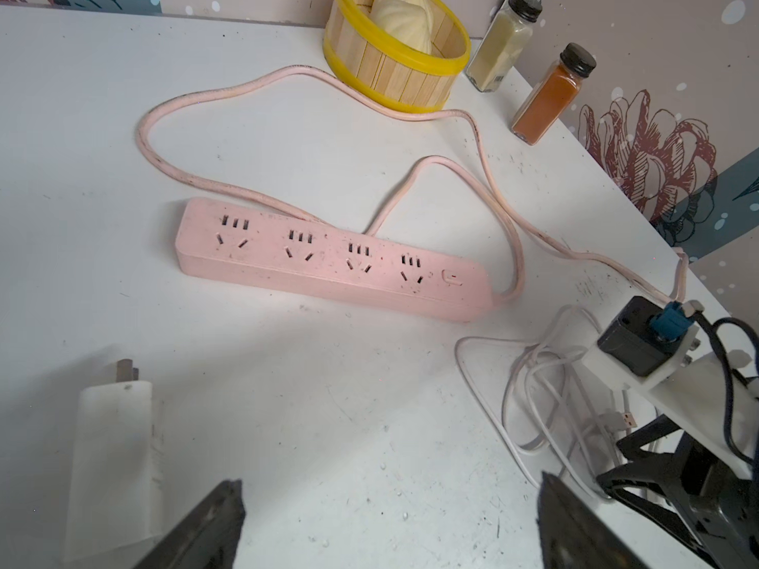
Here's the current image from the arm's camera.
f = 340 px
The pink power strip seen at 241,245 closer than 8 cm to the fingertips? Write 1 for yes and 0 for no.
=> 0
